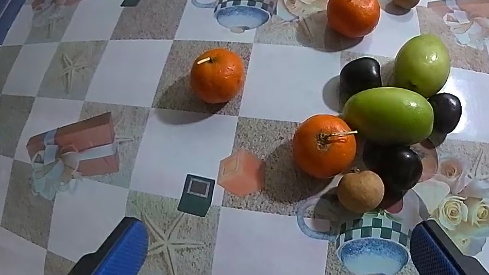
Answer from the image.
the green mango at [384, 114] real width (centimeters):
3
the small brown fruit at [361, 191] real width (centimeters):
3
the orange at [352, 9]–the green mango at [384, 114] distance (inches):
3
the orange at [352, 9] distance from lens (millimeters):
206
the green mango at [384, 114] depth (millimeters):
176
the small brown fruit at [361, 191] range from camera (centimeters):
17
